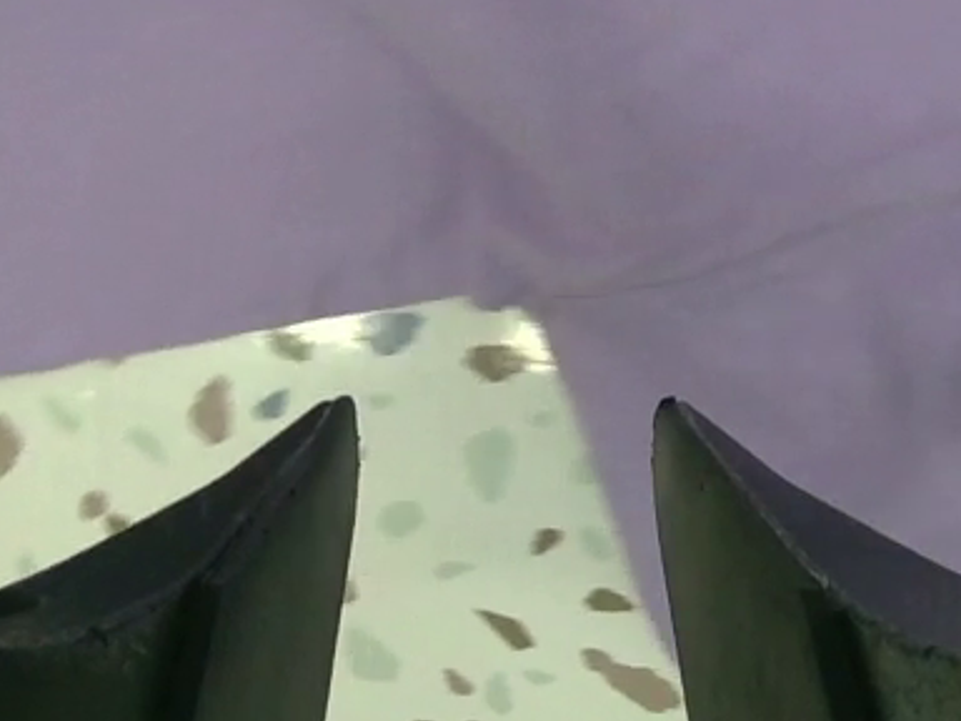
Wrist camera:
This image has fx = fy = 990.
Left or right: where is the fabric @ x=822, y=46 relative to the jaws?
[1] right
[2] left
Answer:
[1]
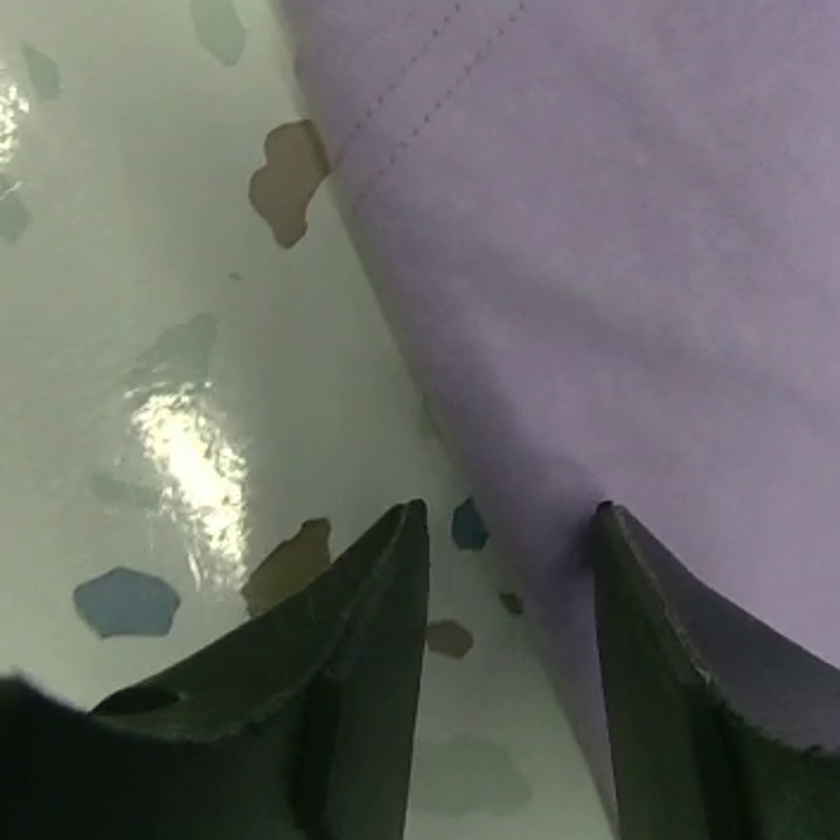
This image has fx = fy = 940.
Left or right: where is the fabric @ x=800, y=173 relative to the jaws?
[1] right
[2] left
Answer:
[1]
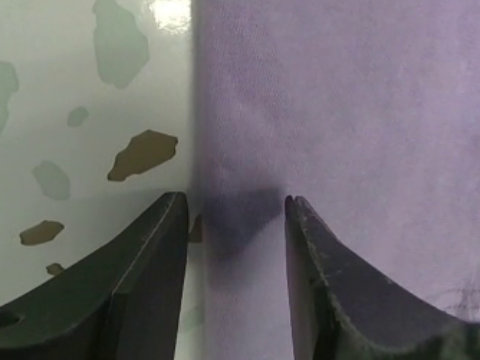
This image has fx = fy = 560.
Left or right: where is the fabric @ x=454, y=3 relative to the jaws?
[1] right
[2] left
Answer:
[1]
